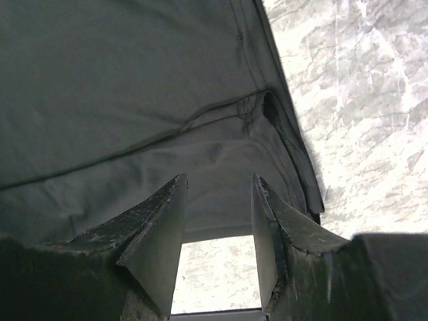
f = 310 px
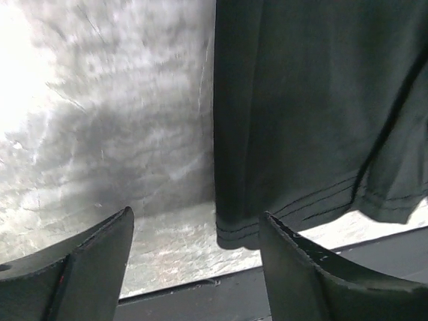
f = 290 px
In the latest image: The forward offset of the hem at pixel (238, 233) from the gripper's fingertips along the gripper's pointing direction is 1.0 centimetres.
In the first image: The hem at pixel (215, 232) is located 18.5 centimetres from the end effector's fingertips.
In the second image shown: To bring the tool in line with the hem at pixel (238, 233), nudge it right.
